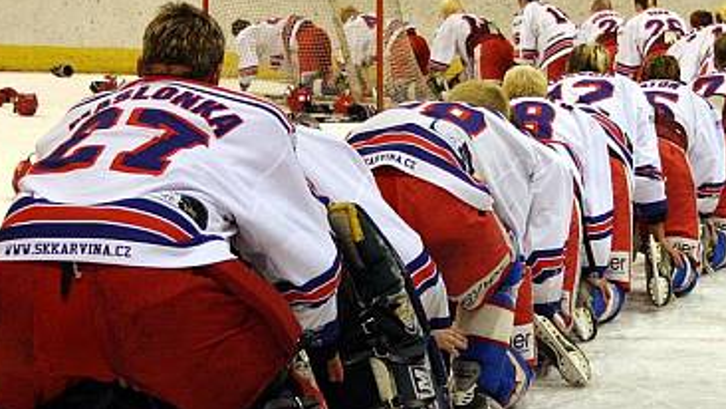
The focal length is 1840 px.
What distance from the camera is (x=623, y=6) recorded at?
51.6ft

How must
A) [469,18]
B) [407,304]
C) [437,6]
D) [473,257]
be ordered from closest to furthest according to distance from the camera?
[407,304] → [473,257] → [469,18] → [437,6]

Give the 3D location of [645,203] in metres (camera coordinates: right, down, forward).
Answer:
(0.90, 0.00, 5.84)

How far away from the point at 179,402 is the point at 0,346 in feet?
0.94

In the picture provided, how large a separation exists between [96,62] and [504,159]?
1441 cm

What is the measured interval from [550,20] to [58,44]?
708 centimetres

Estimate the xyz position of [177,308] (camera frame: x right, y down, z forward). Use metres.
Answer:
(-0.27, 0.15, 2.70)

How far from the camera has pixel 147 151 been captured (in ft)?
9.29

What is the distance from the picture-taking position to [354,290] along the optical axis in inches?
127

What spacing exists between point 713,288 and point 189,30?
3.61 metres

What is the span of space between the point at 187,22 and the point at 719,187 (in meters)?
3.75

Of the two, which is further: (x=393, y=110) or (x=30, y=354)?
(x=393, y=110)

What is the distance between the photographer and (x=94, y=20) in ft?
60.1

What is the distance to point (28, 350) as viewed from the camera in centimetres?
276

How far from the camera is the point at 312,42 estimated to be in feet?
40.8

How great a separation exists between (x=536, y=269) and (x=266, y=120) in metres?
1.74

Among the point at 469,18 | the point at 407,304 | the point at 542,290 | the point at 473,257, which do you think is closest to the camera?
the point at 407,304

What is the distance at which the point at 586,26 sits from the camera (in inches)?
503

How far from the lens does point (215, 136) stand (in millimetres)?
2873

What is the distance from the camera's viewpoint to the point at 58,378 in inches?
110

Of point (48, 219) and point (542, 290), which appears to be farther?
point (542, 290)

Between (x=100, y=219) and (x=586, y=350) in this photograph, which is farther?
(x=586, y=350)

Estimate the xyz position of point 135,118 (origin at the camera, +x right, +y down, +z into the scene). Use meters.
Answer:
(-0.35, -0.13, 2.89)
